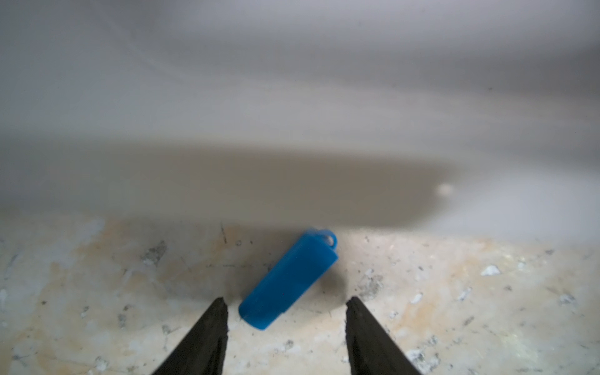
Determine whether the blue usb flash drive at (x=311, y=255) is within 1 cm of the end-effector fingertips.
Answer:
no
